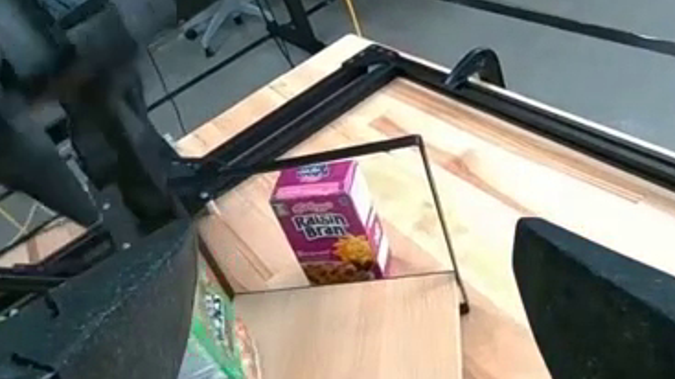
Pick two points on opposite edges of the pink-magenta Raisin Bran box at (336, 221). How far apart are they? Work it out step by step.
Physical size ~ 7.8 cm
Edge pixels: (289, 240), (371, 208)
Size in the image = sqrt((371 - 289)**2 + (240 - 208)**2) = 88 px
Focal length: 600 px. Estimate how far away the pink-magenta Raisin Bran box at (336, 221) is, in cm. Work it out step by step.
Distance from the camera = focal length * physical size / size in the image = 600 * 7.8 / 88 = 53.2 cm
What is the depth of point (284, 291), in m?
0.525
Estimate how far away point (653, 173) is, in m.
0.537
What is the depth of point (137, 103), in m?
0.327
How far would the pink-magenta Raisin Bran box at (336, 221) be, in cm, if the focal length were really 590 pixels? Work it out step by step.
Distance from the camera = focal length * physical size / size in the image = 590 * 7.8 / 88 = 52.3 cm
